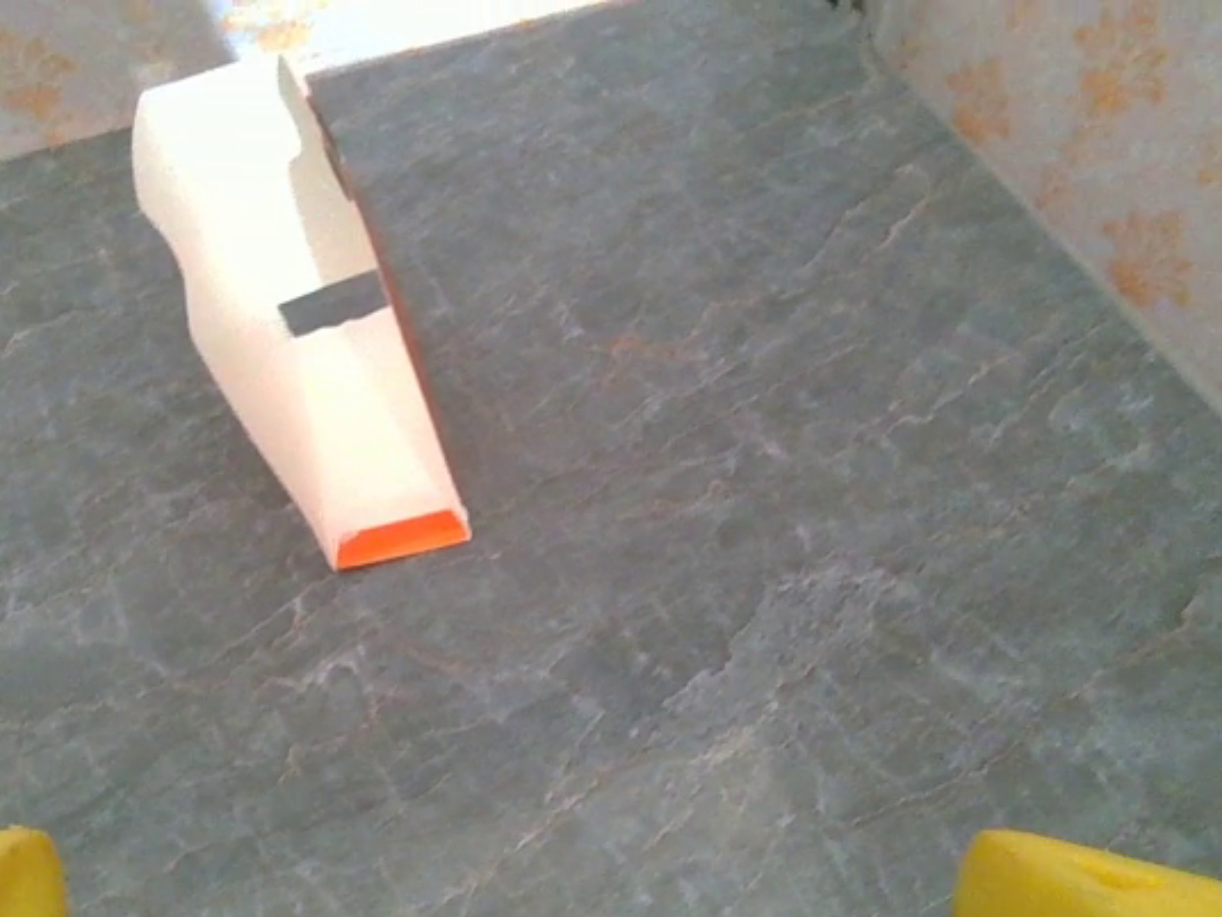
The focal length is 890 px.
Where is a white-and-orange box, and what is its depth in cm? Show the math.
Position in the image: (304, 343)
Endpoints: (198, 74), (387, 559)
Apparent span = sqrt((387 - 198)**2 + (559 - 74)**2) = 521 px
True span ~ 17.8 cm
Distance = focal length * true span / apparent span = 890 * 17.8 / 521 = 30.4 cm
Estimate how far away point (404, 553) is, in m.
0.339
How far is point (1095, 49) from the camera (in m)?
0.418
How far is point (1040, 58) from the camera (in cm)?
45.0
